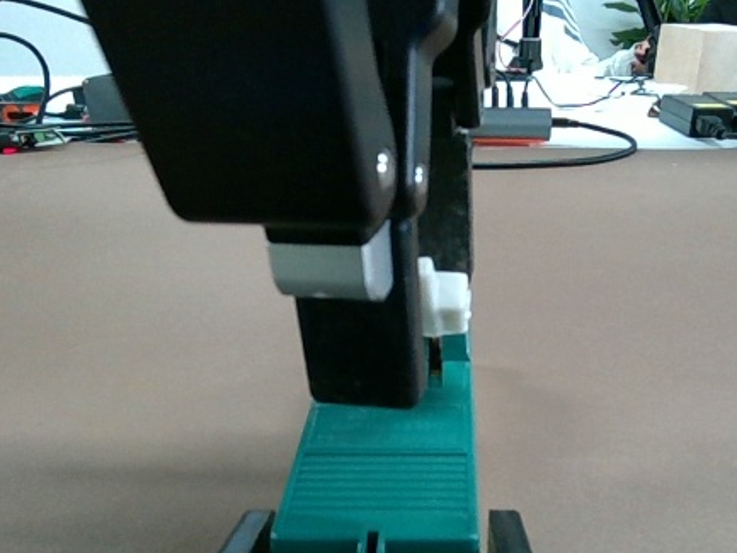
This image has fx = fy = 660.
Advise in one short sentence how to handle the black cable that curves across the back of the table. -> Move it gently and avoid tugging on its connector.
the depth at the point near [382, 490]? Use a full sentence. -> Looking through the camera, the point near [382, 490] is about 14.2 centimetres away.
Where along the depth axis is the point at [74, 526], counting from the camera? Use a full sentence. -> In this image, the depth of the point at [74, 526] is roughly 18.0 centimetres.
Distance of the point at [348, 19] relative to the point near [382, 490]? Use a full sentence. -> In the real scene, the point near [382, 490] and the point at [348, 19] are separated by 9.5 centimetres, point to point.
Would you say the point at [305, 157] sits under 23 centimetres away from the camera? Write 1 for yes and 0 for no. -> 1
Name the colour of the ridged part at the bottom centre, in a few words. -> Teal green
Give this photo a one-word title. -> Workbench
